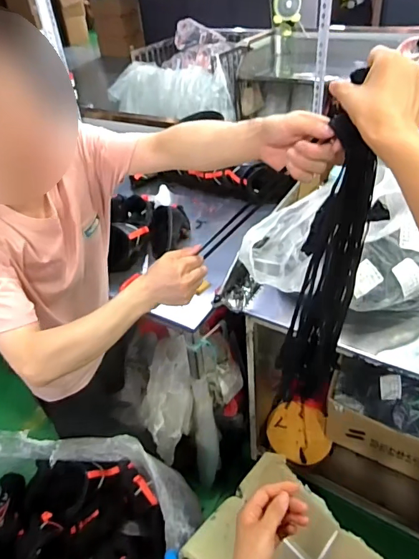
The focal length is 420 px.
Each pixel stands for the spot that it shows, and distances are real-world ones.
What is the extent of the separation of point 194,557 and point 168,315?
52.6cm

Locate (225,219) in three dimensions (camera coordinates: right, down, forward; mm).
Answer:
(56, -210, 1460)

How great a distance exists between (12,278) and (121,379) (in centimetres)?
79.3

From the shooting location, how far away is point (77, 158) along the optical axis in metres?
0.750

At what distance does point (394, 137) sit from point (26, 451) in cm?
110.5

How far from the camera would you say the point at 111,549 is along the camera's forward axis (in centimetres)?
100.9

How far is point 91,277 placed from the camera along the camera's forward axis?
0.920 meters

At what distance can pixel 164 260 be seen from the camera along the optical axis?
2.103 feet

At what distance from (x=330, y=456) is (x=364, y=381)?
1.130 ft

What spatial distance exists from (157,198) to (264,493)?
1263 millimetres

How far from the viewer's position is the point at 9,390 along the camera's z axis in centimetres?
187.5

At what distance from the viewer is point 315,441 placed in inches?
59.22

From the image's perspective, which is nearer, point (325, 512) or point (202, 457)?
point (325, 512)

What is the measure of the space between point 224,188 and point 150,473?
978 mm

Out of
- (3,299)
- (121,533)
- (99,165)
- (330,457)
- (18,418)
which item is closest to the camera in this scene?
(3,299)

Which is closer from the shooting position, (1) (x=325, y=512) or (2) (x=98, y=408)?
(1) (x=325, y=512)

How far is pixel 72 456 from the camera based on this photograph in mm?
1066

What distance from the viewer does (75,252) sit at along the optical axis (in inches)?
32.09

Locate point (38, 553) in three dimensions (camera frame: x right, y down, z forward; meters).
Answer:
(-0.389, 0.623, 0.979)

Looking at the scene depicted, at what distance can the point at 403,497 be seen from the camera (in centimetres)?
132.6

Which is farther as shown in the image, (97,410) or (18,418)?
(18,418)

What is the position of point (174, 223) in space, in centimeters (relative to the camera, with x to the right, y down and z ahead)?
(-10.6, -16.8, 126.5)

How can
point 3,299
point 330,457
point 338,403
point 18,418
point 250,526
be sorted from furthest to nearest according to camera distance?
1. point 18,418
2. point 330,457
3. point 338,403
4. point 3,299
5. point 250,526
